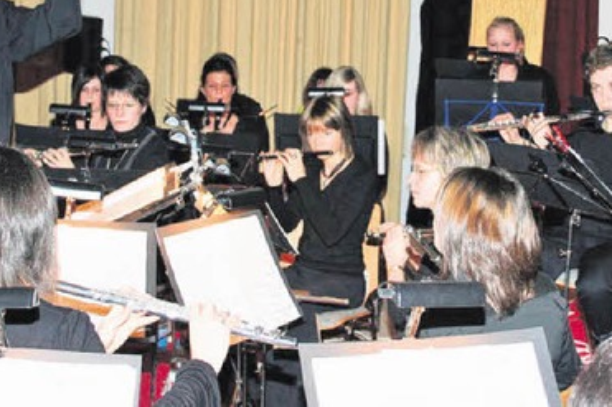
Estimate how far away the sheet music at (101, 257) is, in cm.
323.6
